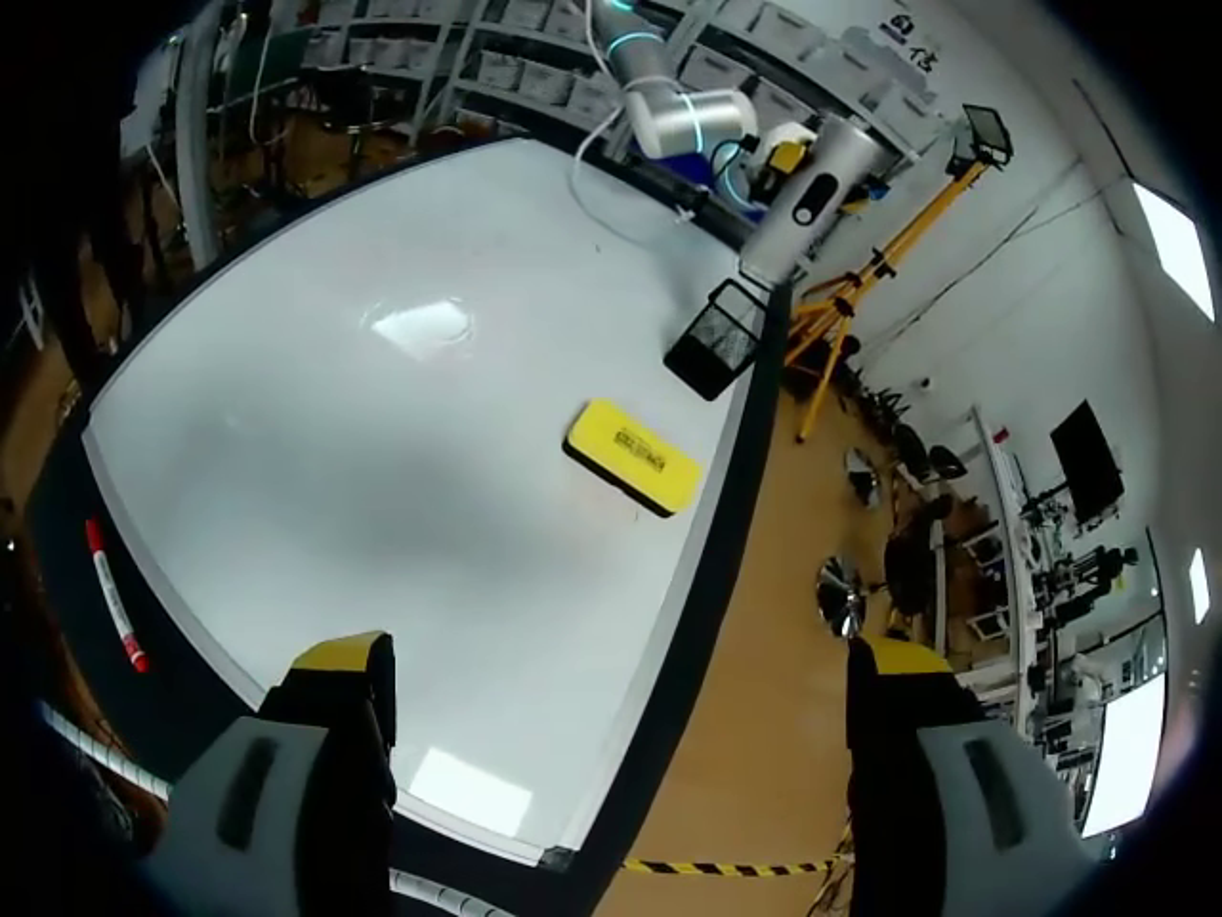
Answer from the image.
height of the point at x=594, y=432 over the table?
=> 0.025 metres.
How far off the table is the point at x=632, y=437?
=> 0.027 metres.
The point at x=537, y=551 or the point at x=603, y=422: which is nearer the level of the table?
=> The point at x=537, y=551.
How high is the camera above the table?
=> 0.270 metres.
